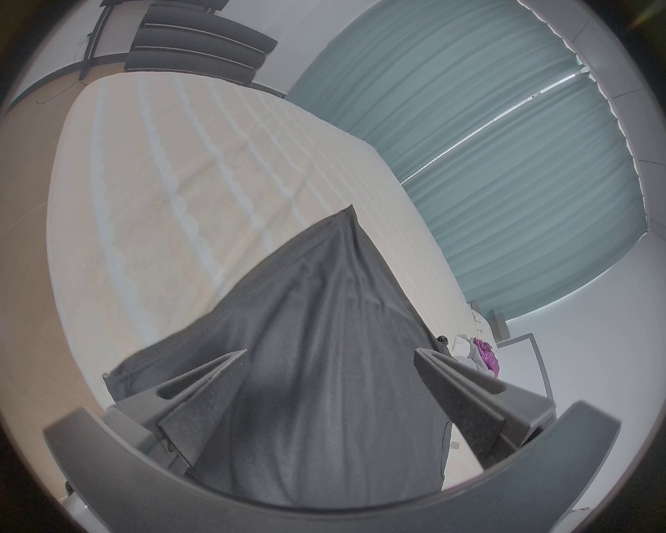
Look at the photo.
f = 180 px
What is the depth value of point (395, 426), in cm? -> 21.0cm
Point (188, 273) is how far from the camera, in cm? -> 13.5cm
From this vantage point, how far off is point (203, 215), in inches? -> 6.4in
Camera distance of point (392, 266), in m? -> 0.420m
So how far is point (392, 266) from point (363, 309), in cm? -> 19.1cm
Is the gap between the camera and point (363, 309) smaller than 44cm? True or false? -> true
